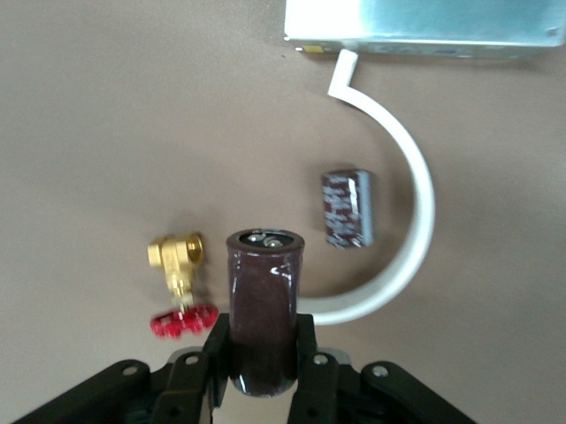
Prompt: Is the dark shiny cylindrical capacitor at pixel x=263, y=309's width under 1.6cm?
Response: No.

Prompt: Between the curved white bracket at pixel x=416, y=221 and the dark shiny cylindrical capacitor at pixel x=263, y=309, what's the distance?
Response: Approx. 14.0cm.

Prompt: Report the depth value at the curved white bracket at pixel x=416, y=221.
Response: Approx. 22.6cm.

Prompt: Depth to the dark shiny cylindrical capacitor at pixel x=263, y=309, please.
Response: Approx. 12.8cm.

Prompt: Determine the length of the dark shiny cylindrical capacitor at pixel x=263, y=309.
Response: Approx. 6.6cm.

